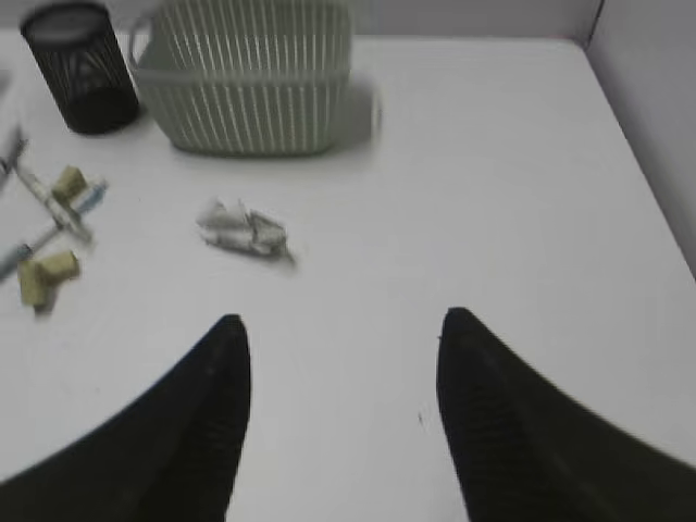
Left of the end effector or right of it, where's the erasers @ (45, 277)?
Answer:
left
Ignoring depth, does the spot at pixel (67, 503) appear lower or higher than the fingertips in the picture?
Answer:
lower
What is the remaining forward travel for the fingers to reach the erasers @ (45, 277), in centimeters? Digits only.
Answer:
28.6
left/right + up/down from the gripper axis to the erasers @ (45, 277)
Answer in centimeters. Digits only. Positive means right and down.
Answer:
(-23.5, 13.2)
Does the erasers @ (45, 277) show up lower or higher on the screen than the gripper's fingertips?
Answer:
higher
